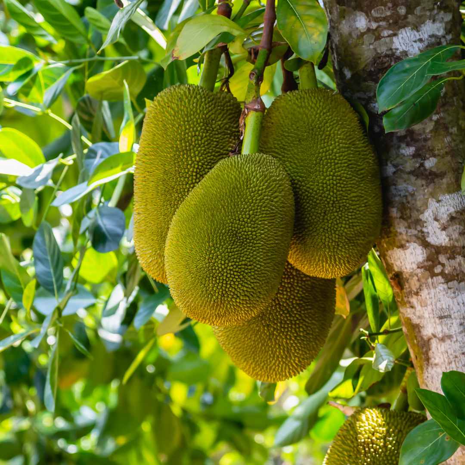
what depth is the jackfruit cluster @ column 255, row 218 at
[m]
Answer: 1.57m
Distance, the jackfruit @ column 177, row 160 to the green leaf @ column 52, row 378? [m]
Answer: 0.56m
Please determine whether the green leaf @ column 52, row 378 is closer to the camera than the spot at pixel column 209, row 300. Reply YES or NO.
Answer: NO
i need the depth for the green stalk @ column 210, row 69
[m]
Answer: 1.81m
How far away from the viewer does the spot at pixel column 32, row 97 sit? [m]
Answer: 2.31m
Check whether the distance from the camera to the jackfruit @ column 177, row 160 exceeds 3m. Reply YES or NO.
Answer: NO
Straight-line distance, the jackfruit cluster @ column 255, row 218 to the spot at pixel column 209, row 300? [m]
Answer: 0.16m
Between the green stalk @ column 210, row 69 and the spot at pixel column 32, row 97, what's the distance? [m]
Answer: 0.67m
